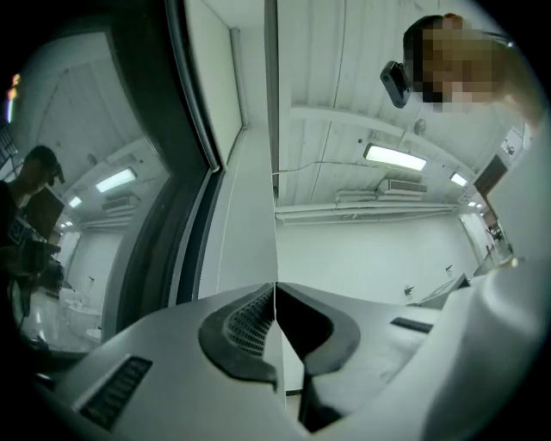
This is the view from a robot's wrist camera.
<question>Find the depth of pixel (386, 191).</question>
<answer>69.5 in.</answer>
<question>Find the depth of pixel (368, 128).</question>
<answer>46.1 in.</answer>
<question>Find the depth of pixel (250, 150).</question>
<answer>27.9 in.</answer>
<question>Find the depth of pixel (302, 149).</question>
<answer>56.8 in.</answer>
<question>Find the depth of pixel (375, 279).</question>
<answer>64.5 in.</answer>
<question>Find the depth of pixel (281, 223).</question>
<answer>86.7 in.</answer>
